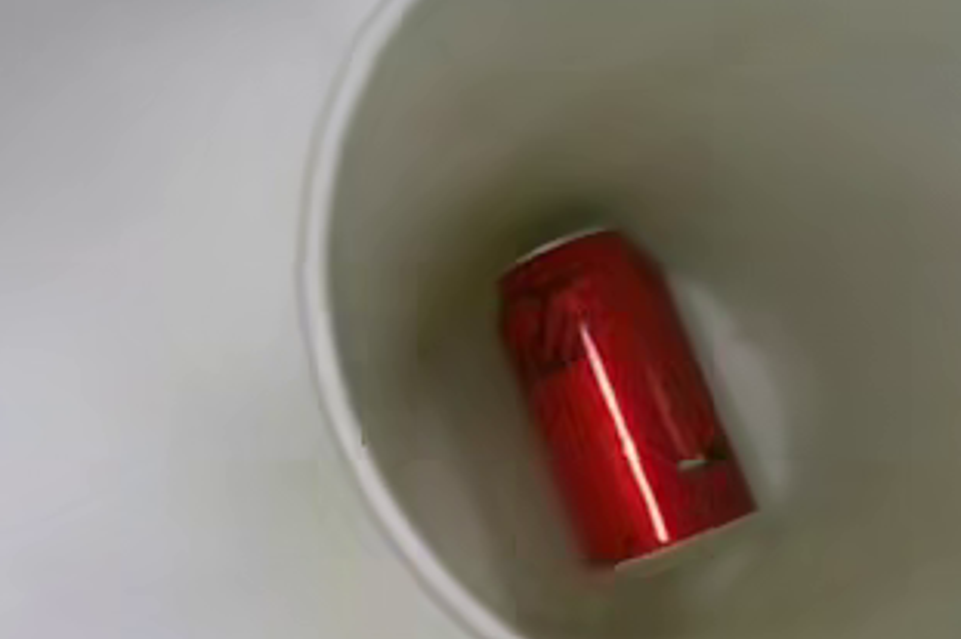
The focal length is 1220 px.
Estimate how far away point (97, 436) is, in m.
0.480
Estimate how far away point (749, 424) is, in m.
0.481
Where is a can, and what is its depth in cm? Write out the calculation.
Location: (628, 430)
Edge pixels: (557, 241), (677, 548)
Size in pixels = sqrt((677 - 557)**2 + (548 - 241)**2) = 330 px
Physical size ~ 12.2 cm
Distance from the camera = focal length * physical size / size in pixels = 1220 * 12.2 / 330 = 45.1 cm
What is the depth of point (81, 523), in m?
0.473
